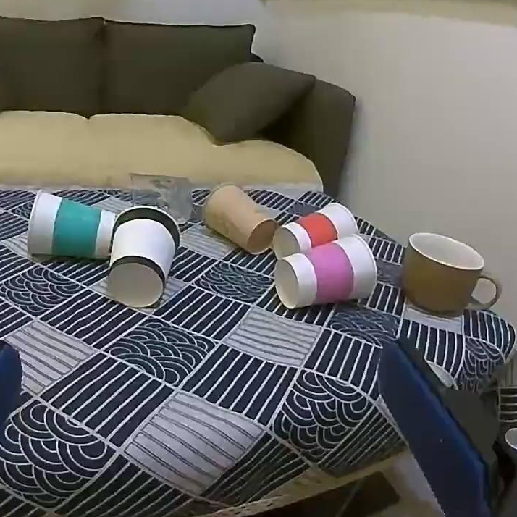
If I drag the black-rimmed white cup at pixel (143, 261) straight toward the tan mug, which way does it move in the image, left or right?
right

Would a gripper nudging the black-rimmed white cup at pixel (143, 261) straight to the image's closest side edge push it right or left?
left

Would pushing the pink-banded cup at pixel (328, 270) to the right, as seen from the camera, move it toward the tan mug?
yes

